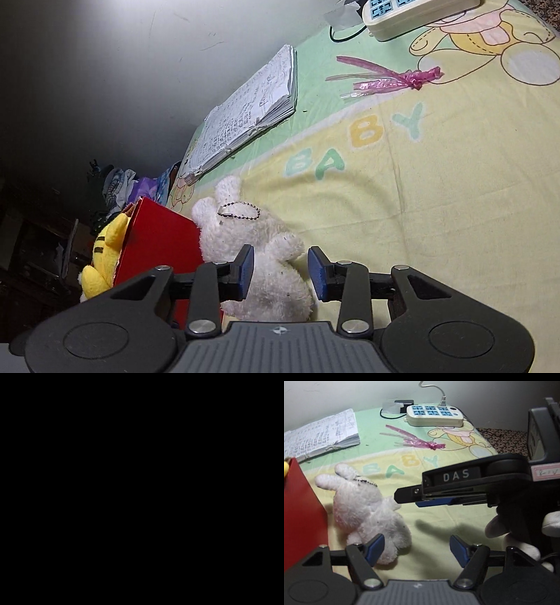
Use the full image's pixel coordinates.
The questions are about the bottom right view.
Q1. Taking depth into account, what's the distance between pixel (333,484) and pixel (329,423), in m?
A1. My estimate is 0.34 m.

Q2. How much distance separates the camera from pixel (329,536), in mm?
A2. Roughly 209 mm from the viewpoint.

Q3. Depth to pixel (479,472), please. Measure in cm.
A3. It's about 8 cm away.

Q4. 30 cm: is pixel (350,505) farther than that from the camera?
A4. no

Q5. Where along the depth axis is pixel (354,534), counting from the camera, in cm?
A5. Looks like 18 cm.

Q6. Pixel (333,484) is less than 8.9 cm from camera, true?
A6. no

